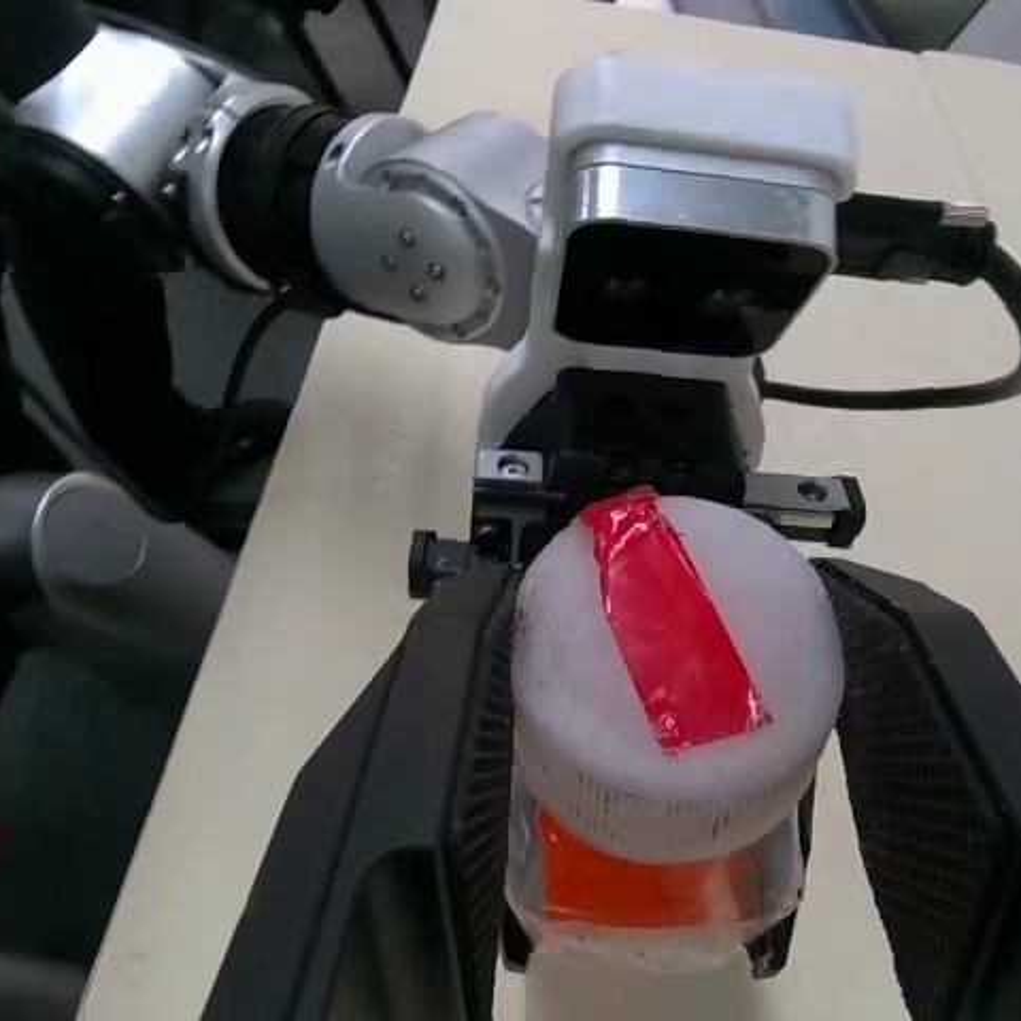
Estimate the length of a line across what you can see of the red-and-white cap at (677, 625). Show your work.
Real size ~ 4.1 cm
Edges: (677, 498), (677, 860)
Apparent size = 860 - 498 = 362 px
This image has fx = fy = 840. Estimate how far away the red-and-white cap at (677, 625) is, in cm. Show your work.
Depth = focal length * real size / apparent size = 840 * 4.1 / 362 = 9.5 cm
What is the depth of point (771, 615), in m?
0.093
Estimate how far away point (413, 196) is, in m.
0.227
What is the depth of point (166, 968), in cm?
23.6
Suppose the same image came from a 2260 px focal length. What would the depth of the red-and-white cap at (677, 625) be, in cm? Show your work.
Depth = focal length * real size / apparent size = 2260 * 4.1 / 362 = 25.6 cm
